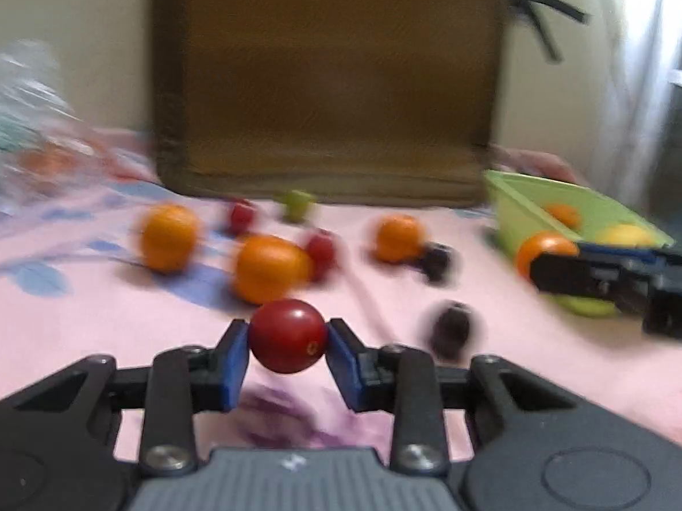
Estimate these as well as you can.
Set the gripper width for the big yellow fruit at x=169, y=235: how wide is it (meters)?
0.031

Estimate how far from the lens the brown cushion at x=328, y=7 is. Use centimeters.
36.4

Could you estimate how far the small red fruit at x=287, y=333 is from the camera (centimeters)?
13.2

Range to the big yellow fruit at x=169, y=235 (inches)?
8.8

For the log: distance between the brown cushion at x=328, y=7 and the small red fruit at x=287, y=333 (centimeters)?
33.7

